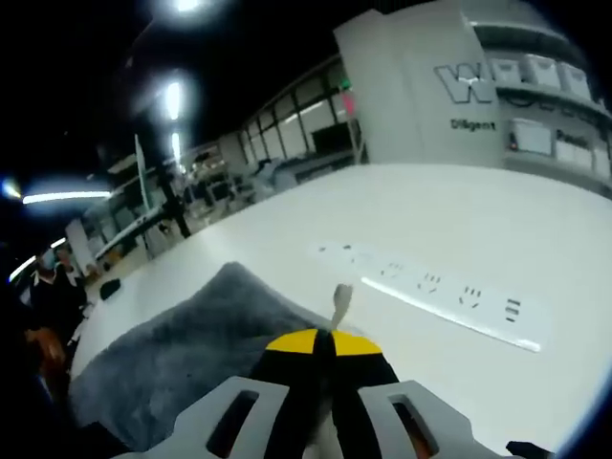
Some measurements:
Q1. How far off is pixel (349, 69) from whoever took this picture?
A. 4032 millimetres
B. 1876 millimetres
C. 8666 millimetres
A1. B

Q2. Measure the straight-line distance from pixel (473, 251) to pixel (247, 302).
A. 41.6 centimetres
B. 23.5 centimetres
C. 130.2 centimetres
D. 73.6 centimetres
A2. B

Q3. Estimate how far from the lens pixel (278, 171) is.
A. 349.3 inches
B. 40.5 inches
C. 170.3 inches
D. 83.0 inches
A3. D

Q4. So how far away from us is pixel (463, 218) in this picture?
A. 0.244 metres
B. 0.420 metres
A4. A

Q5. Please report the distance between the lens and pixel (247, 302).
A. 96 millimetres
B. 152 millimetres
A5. B

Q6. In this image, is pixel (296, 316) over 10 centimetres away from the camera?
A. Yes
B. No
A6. A

